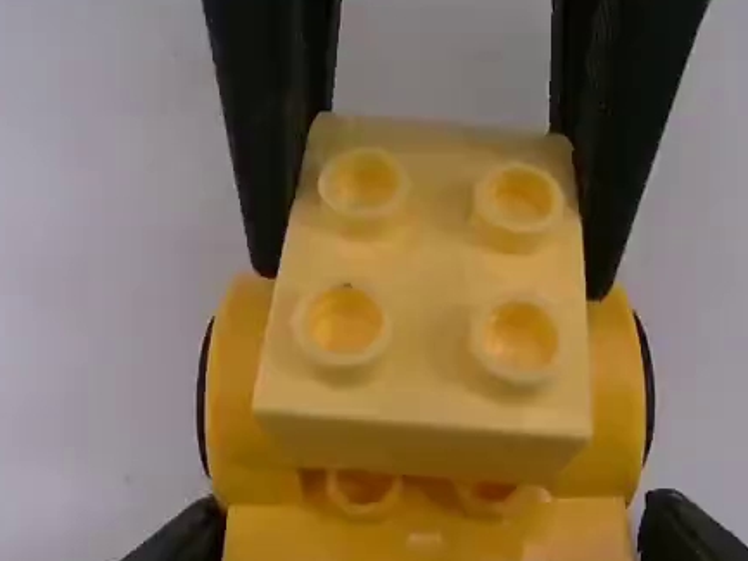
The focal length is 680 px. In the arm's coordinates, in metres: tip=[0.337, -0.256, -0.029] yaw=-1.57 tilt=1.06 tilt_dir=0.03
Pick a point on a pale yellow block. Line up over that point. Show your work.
Pale yellow block: at (431, 258)
Spot straight below the gripper: (437, 532)
Offset right in the image ≈ 0.001 m
Offset up in the image ≈ 0.019 m
Image right, in the arm's axes = (cos(yaw), sin(yaw)) = (cos(-1.57), sin(-1.57)) = (0.001, -1.000)
Image up, in the arm's axes = (-sin(yaw), cos(yaw)) = (1.000, 0.001)
Move = offset right * image right + offset up * image up = 0.001 * (0.001, -1.000) + 0.019 * (1.000, 0.001) = (0.019, -0.001) m
New position = tip + move = (0.337, -0.256) + (0.019, -0.001) = (0.356, -0.257) m
Distance to move = sqrt(0.019^2 + (-0.001)^2) = 0.019 m
Lined up to begin with (within 0.02 m)? 0.019 < 0.02, so yes
